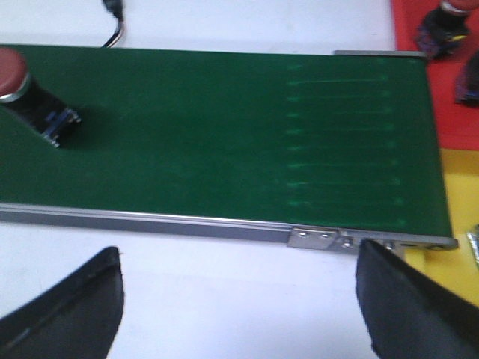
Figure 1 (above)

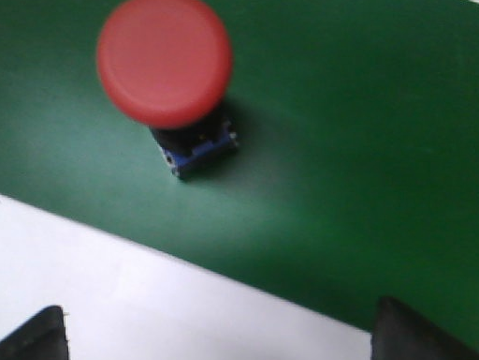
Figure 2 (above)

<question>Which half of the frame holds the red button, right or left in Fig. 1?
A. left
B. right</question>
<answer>A</answer>
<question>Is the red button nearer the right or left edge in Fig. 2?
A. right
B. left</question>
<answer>B</answer>
